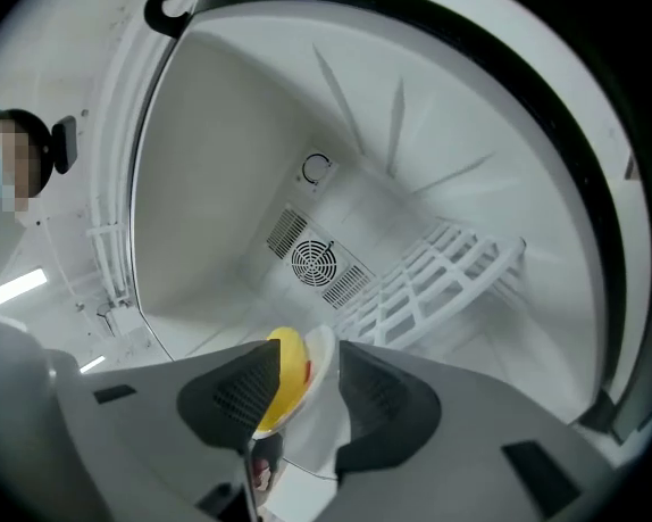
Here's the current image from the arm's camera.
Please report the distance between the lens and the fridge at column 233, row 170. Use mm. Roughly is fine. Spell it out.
One hundred sixty-five millimetres.
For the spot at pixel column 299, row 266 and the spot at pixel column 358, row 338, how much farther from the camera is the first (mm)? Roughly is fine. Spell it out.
One hundred forty-eight millimetres.
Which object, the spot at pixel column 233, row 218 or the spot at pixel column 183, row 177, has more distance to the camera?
The spot at pixel column 233, row 218.
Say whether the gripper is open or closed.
partly open
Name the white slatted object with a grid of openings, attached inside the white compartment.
a wire-style shelf or rack
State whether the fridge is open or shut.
open
